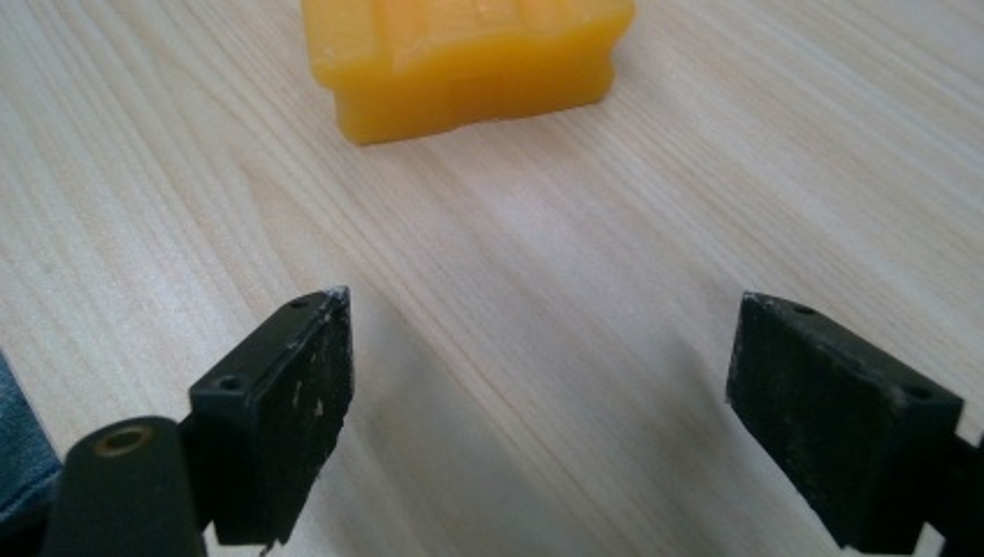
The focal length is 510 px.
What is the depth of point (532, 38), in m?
0.107
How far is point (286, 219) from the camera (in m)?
0.126
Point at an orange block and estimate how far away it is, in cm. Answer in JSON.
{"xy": [432, 66], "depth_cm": 10.7}
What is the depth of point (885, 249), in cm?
12.1
